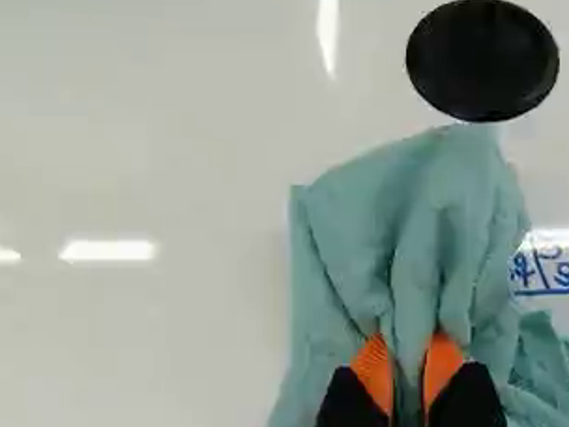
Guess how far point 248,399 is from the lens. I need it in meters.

0.214 m

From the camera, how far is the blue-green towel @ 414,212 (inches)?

6.0 in

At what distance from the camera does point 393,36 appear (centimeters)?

28.2 cm

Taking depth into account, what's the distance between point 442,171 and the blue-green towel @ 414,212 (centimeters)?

1.8 cm

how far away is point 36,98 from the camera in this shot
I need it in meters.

0.323 m

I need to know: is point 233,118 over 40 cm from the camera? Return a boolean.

False

